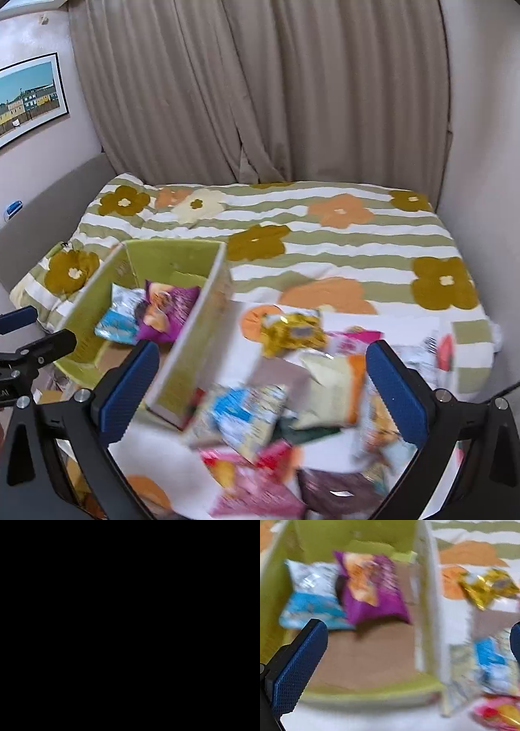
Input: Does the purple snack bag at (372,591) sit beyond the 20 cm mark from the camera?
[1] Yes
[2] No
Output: [1] Yes
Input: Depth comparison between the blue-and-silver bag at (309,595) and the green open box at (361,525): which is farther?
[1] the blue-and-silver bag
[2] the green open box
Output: [2] the green open box
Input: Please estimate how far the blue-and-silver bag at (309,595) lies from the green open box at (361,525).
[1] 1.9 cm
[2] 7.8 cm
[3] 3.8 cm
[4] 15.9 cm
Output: [4] 15.9 cm
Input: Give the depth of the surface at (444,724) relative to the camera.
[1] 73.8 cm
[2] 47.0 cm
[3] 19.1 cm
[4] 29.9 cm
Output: [4] 29.9 cm
